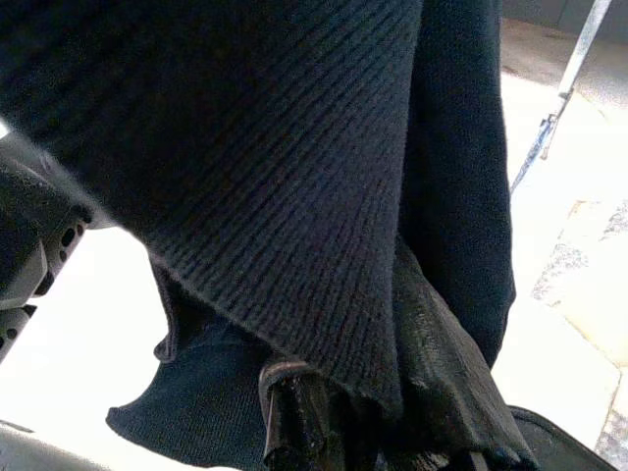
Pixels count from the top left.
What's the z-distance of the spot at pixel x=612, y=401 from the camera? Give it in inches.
27.4 inches
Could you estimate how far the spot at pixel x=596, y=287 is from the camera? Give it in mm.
817 millimetres
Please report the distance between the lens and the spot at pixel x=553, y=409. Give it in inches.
27.6 inches
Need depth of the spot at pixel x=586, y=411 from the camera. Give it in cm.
69.3 centimetres
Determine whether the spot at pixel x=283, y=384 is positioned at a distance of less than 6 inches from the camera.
Yes
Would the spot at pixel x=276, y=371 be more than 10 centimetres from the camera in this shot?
No
